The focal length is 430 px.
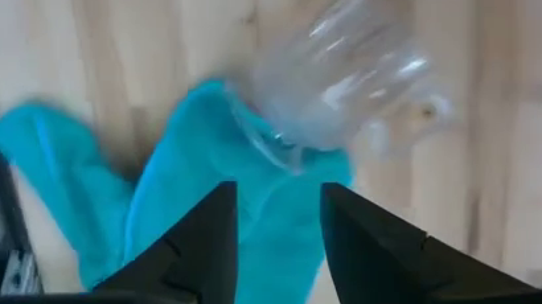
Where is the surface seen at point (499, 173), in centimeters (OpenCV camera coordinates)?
(13.9, 1.3, 27.1)

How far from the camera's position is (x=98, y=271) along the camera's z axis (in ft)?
0.98

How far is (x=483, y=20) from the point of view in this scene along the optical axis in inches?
9.46

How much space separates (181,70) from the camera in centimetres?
26.3

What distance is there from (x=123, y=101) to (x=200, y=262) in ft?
0.75

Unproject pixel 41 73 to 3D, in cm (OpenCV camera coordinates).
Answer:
(-15.0, -5.1, 27.1)

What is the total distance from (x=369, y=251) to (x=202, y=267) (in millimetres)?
33

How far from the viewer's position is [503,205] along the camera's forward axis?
278 millimetres

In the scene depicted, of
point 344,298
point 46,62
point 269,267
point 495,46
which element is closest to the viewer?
point 344,298

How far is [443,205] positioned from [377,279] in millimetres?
222

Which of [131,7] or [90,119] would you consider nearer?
[131,7]

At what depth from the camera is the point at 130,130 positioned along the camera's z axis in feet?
0.92

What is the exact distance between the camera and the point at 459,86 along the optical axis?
0.25 meters

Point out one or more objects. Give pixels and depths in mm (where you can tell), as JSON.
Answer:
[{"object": "teal cloth", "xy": [271, 228], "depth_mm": 293}, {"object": "clear glass cup", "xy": [337, 82]}]

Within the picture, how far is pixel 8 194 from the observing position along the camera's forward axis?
306mm

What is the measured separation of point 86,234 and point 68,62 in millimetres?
118

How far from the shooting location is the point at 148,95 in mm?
271
